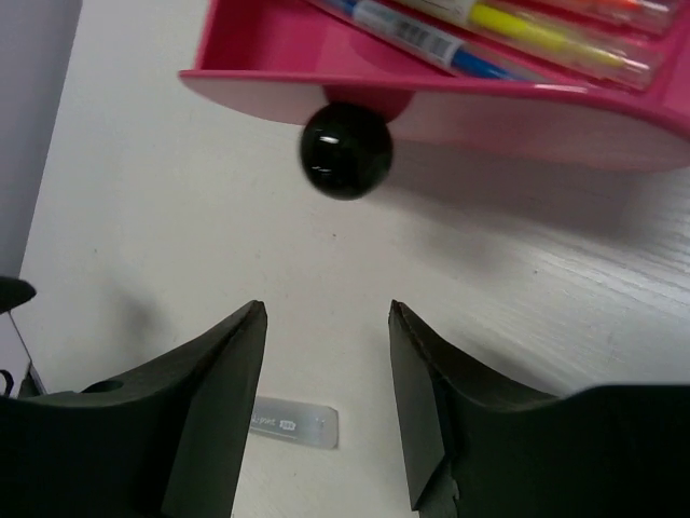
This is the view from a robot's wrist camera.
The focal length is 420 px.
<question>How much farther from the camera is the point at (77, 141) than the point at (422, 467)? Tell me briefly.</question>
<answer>My estimate is 45.7 cm.</answer>
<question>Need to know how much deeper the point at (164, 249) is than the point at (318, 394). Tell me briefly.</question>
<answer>Approximately 12.8 cm.</answer>
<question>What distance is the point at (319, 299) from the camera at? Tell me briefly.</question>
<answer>I'd say 25.9 cm.</answer>
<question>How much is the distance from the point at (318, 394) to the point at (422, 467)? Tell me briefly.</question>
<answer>It comes to 17.0 cm.</answer>
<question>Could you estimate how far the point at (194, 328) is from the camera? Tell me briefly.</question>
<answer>I'd estimate 34.0 cm.</answer>
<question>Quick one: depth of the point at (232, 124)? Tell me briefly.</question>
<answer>33.4 cm or so.</answer>
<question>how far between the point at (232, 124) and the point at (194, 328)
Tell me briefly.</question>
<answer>roughly 16.6 cm</answer>
